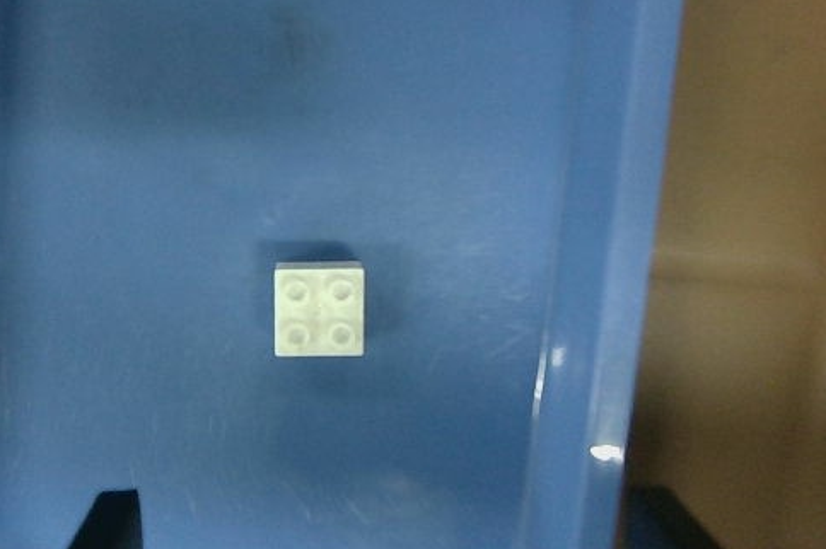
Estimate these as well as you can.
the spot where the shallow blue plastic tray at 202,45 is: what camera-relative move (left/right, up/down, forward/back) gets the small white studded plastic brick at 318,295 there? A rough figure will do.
left: 43 millimetres / up: 92 millimetres / forward: 10 millimetres
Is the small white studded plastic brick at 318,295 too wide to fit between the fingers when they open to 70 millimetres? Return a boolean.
false
